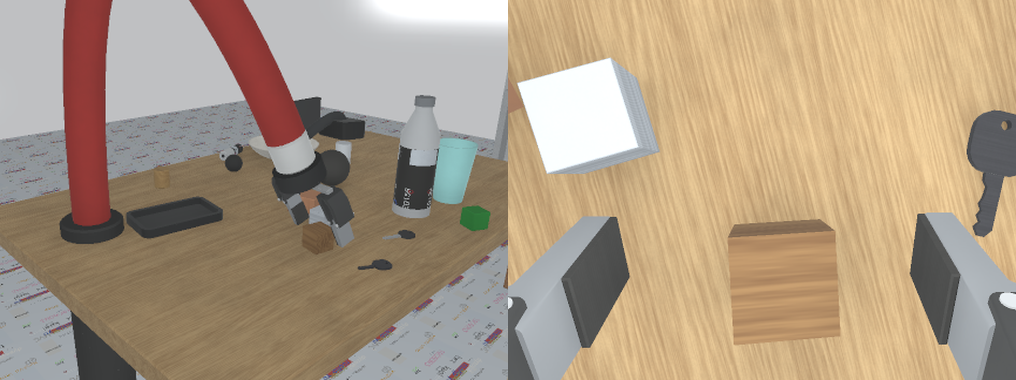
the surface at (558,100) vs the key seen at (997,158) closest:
surface at (558,100)
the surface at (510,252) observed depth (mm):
152
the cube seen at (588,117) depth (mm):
124
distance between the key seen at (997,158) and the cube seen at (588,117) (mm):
139
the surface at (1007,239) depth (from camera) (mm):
153
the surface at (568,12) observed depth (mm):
149
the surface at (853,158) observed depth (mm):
151
